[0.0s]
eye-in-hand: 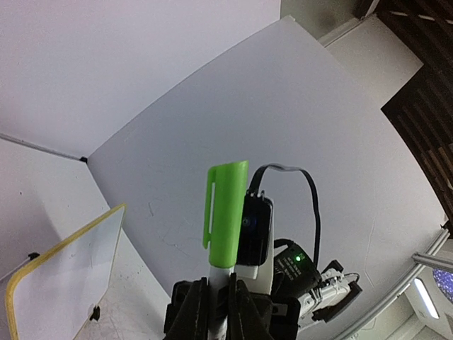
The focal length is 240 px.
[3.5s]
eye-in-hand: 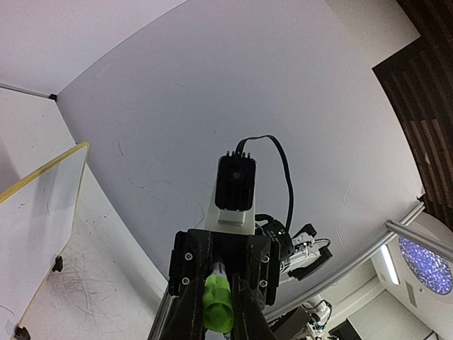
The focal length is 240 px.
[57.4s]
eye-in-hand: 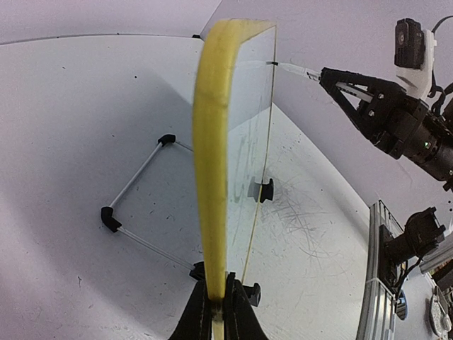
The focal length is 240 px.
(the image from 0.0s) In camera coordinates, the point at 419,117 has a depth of 153 cm.
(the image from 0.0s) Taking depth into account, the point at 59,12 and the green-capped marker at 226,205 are 50 cm apart.
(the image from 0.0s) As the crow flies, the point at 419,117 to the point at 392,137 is 142 cm.
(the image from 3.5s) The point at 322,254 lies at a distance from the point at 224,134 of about 42 cm.
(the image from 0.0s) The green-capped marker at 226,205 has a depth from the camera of 9 cm.
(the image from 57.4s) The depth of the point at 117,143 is 27 cm.
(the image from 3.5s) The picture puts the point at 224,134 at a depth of 70 cm.
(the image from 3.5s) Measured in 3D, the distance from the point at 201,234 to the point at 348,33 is 81 cm.
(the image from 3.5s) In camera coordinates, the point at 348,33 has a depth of 65 cm.
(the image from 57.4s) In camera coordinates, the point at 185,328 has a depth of 6 cm.
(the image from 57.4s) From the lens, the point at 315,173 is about 50 cm away.
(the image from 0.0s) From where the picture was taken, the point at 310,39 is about 79 cm away.
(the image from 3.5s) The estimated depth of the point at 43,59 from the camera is 49 cm.
